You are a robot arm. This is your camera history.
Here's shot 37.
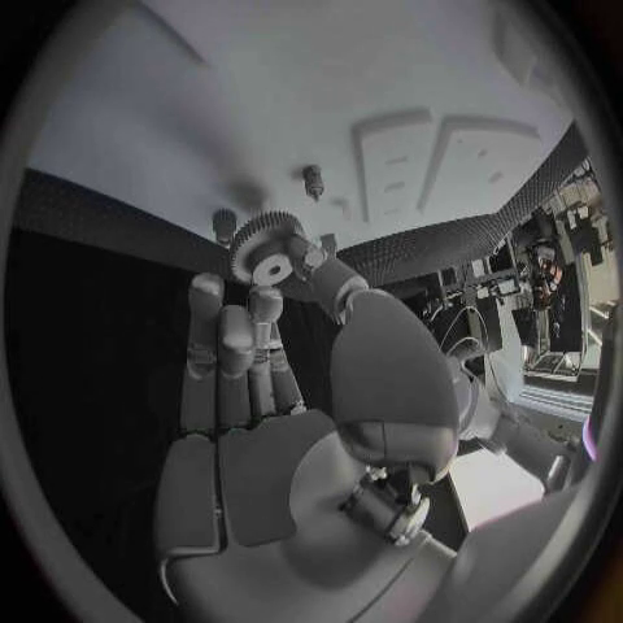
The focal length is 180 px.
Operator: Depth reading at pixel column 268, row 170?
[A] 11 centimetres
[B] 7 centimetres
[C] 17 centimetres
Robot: A
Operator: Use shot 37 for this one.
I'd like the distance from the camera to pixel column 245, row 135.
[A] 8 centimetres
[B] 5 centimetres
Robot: A
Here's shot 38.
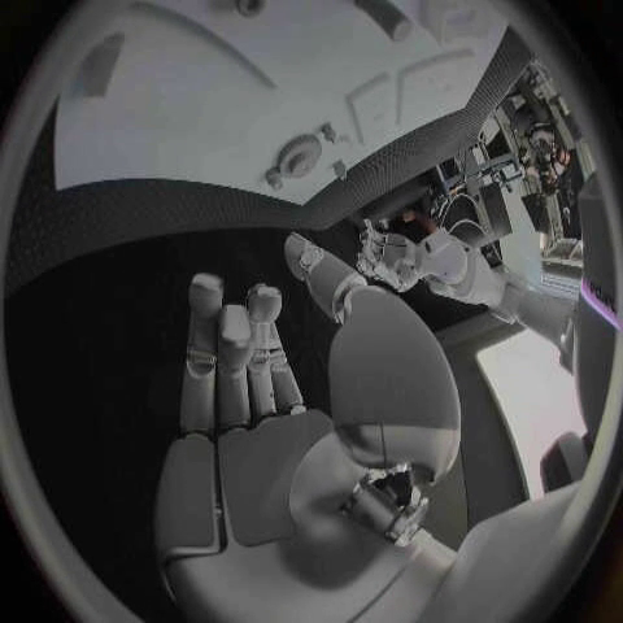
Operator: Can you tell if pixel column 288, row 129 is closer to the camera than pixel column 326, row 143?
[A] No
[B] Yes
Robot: B
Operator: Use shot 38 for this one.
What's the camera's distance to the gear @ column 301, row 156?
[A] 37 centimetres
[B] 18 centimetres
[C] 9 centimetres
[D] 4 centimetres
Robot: B
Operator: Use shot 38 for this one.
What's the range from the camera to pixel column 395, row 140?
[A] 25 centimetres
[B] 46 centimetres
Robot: A
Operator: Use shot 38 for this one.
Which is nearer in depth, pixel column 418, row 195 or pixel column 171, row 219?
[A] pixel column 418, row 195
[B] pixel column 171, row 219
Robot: B
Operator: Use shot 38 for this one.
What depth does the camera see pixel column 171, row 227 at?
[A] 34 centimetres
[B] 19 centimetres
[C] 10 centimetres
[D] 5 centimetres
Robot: B
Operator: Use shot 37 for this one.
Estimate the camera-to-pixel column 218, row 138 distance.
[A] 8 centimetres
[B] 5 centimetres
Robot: A
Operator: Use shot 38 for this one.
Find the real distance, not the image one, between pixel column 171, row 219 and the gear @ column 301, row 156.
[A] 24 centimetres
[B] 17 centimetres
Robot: B
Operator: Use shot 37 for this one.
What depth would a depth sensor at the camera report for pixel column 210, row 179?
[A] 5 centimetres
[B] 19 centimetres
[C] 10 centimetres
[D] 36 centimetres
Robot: C
